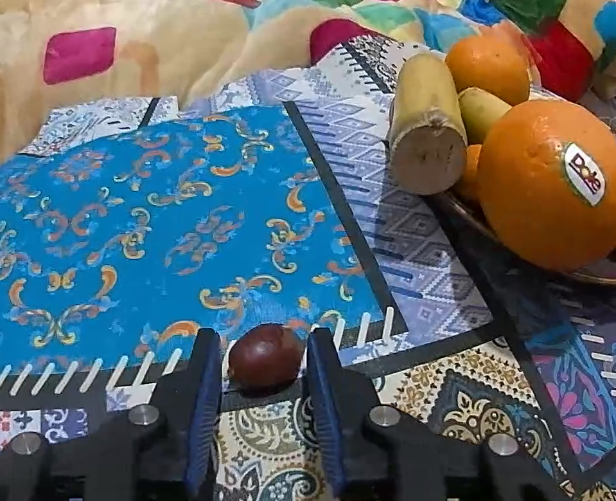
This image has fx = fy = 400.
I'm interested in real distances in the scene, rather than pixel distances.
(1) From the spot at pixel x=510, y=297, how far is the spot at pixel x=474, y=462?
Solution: 106 mm
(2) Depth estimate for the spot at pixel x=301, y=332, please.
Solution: 142 mm
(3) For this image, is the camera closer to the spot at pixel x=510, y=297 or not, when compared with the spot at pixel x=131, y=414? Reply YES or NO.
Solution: NO
